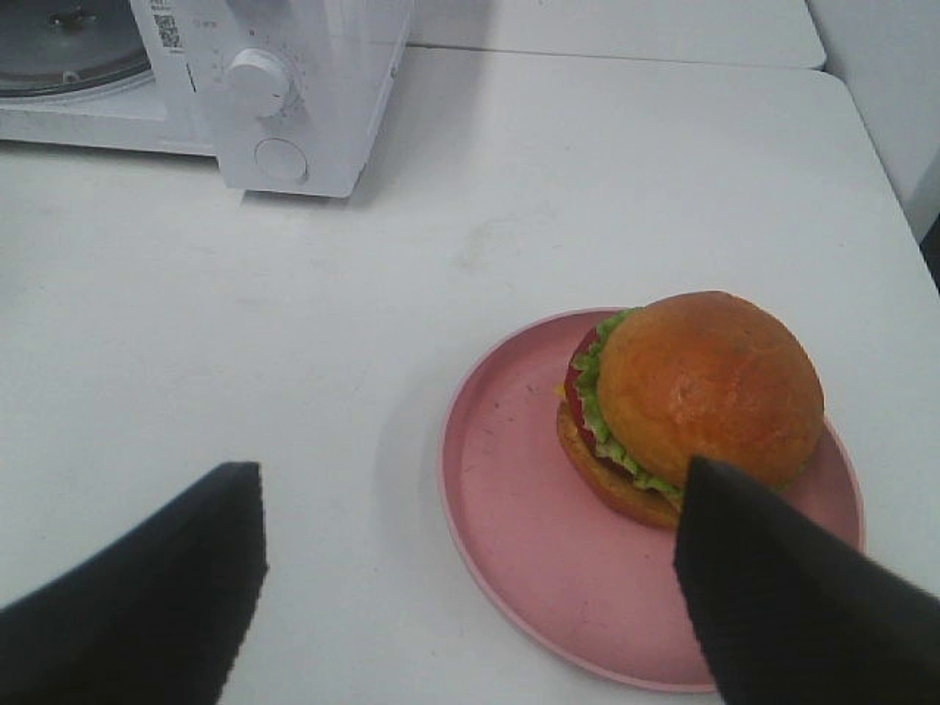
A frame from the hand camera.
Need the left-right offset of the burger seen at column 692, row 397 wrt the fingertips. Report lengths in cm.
10.0 right

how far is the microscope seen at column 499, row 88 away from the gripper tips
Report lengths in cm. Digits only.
Not found

